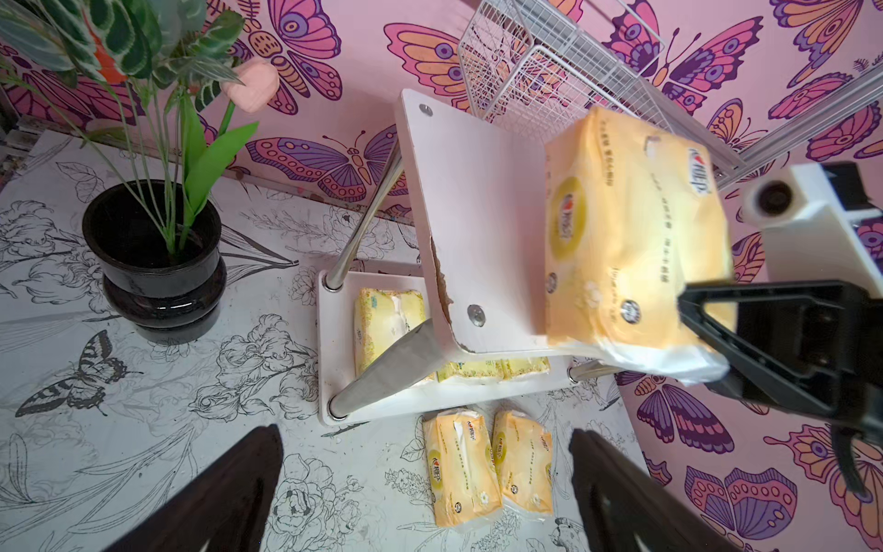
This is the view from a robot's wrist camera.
Camera view: the black vase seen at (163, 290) left or right of the gripper?
=> left
If the gripper moves 0.09m in the direction it points, is it still short of the black vase, or not? Answer yes or no.
=> yes
